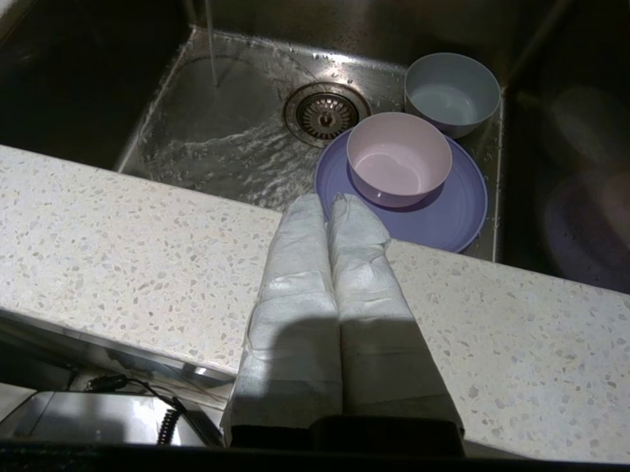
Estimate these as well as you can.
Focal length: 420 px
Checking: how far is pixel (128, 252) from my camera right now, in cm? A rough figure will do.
23 centimeters
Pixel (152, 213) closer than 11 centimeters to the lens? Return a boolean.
false
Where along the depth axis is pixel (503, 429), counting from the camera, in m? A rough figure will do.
0.20 meters
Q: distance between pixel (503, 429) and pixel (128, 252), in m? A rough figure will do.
0.21 meters
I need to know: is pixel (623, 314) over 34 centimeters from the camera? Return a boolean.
false
